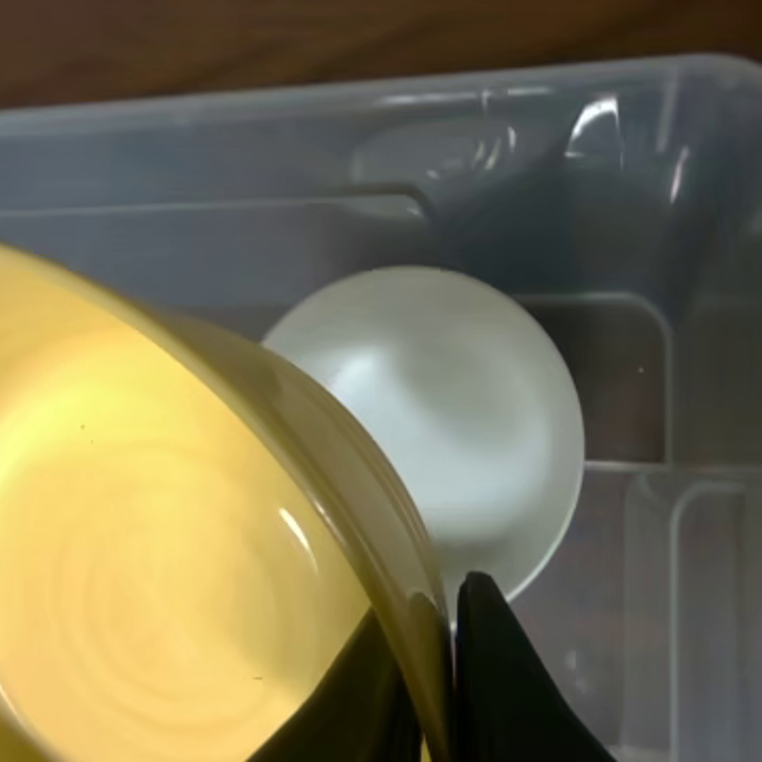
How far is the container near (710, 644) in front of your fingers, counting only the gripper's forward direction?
11.5 cm
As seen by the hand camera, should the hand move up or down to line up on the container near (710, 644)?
down
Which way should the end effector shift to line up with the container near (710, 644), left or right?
right
